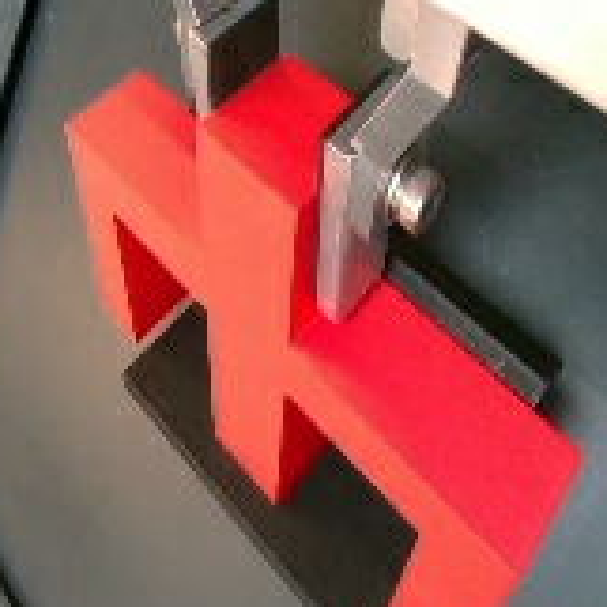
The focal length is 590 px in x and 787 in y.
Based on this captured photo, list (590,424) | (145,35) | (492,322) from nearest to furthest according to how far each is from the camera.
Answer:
(492,322) → (590,424) → (145,35)

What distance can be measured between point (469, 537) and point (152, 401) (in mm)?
124

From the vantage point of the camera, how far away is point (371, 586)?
18.5 cm

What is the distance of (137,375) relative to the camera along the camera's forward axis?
8.48 inches

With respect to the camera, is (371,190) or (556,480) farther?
(556,480)

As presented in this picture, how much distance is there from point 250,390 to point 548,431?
7.8 centimetres

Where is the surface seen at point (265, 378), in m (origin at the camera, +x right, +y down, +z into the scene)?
(-0.010, 0.016, 0.161)

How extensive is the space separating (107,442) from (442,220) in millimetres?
171

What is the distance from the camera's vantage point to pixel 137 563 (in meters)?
0.263

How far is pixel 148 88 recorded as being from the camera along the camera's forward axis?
190 millimetres

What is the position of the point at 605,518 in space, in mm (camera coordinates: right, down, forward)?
(90, 48, 179)

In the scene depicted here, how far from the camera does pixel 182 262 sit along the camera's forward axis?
0.540ft

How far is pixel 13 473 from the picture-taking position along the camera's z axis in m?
0.304

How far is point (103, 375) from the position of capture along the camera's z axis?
0.272m

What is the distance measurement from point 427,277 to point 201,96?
2.70 inches

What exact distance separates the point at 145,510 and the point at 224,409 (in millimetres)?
96

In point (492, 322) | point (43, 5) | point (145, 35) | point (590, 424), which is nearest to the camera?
point (492, 322)

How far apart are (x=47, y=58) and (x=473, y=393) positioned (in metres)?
0.245

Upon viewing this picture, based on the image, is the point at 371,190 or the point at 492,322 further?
the point at 492,322

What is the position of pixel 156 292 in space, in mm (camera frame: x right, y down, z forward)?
(-56, -3, 221)

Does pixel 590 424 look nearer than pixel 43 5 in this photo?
Yes

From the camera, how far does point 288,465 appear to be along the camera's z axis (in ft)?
0.615

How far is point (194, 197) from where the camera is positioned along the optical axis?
6.58 inches
